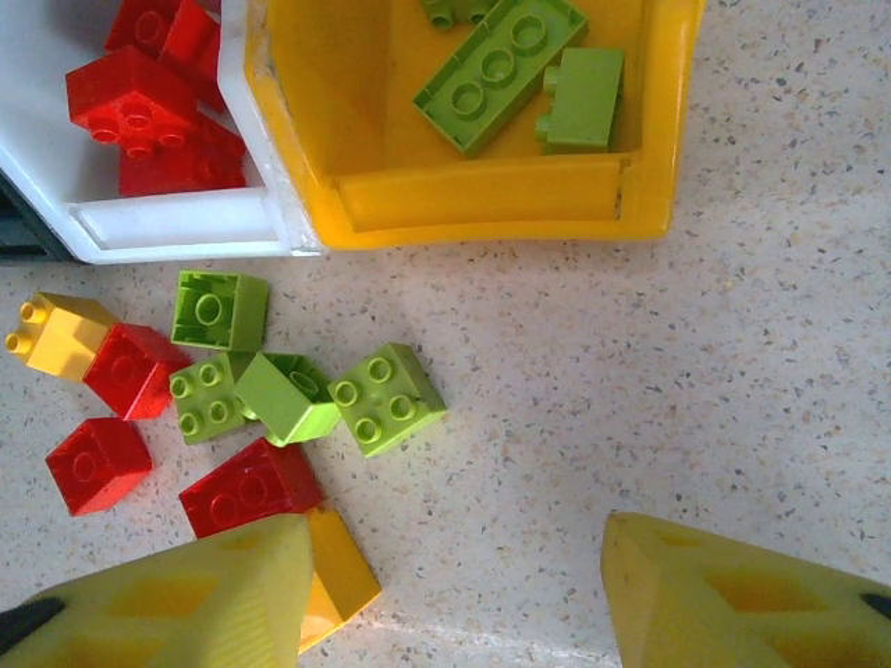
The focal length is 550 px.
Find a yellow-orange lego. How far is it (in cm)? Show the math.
Location: (60, 334)
Edge pixels: (41, 369), (77, 298)
Apparent size = √((77 - 41)² + (369 - 298)²) = 80 px
Physical size ≈ 3.6 cm
Depth = focal length · physical size / apparent size = 550 · 3.6 / 80 = 24.8 cm
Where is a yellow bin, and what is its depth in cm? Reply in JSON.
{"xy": [336, 68], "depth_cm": 18.7}
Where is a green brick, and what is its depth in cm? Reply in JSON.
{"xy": [487, 82], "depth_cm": 20.4}
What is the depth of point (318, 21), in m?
0.176
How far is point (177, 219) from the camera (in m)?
0.210
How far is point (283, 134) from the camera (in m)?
0.168
